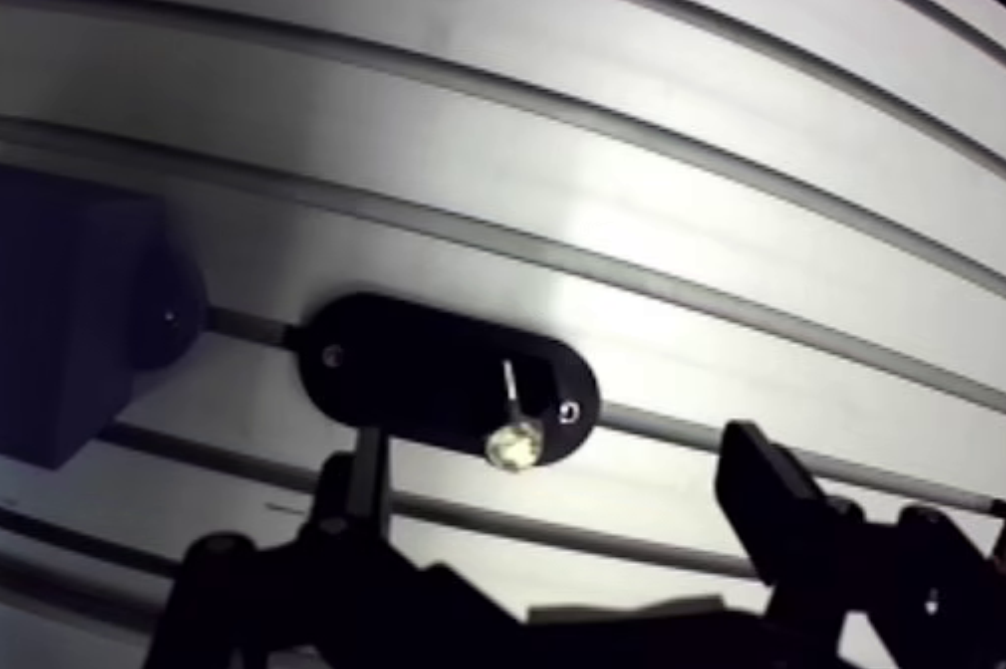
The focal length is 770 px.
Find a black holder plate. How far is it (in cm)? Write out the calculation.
Pixel: (399, 357)
Edge pixels: (298, 344), (596, 416)
Apparent size = √((596 - 298)² + (416 - 344)²) = 307 px
Real size ≈ 10.4 cm
Depth = focal length · real size / apparent size = 770 · 10.4 / 307 = 26.1 cm
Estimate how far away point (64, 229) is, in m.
0.178
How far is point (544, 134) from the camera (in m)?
0.247
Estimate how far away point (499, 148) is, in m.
0.247
